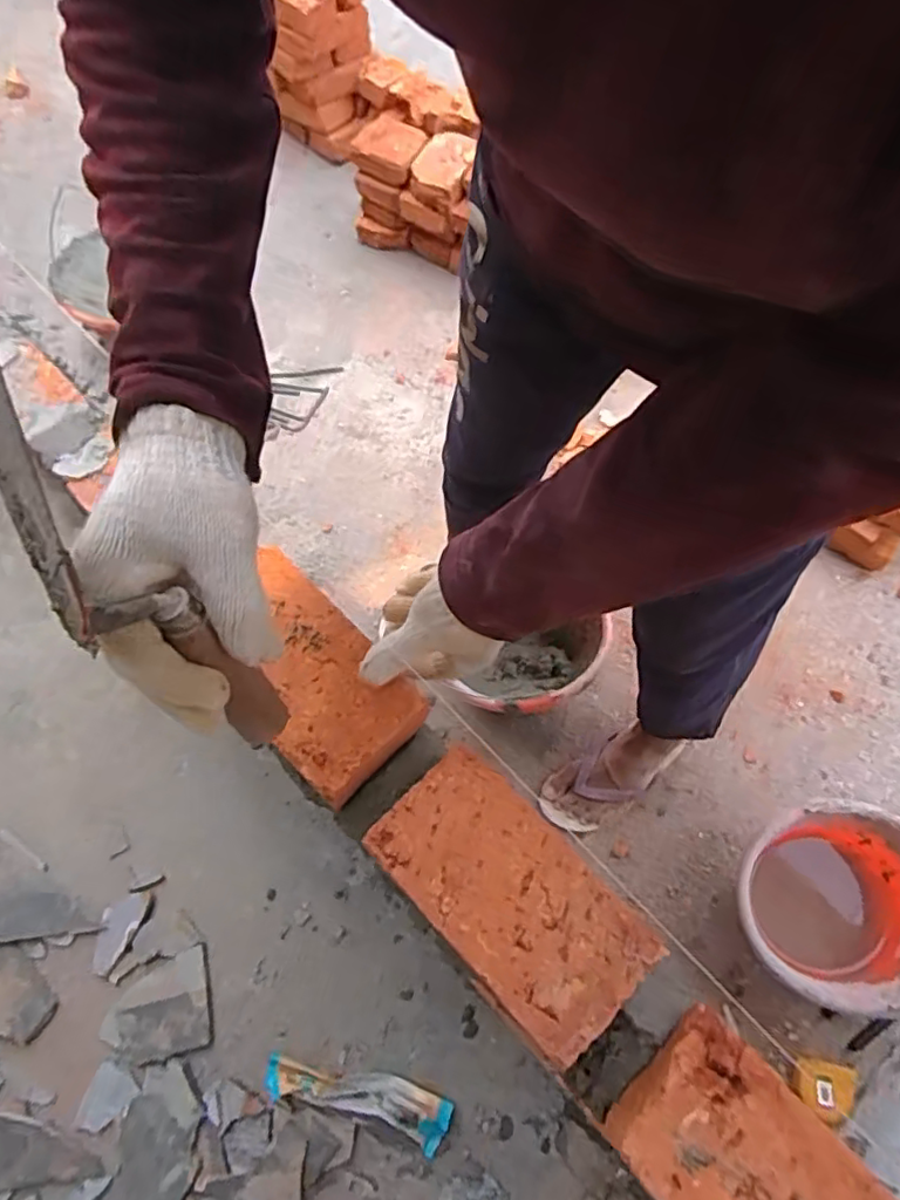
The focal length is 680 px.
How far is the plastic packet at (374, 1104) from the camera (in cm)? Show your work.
Endpoints: (267, 1062), (448, 1130)
Actual span ≈ 24.1 cm
Span in pixels = sqrt((448 - 267)^2 + (1130 - 1062)^2) = 193 px
Distance from the camera = focal length * actual span / span in pixels = 680 * 24.1 / 193 = 84.9 cm
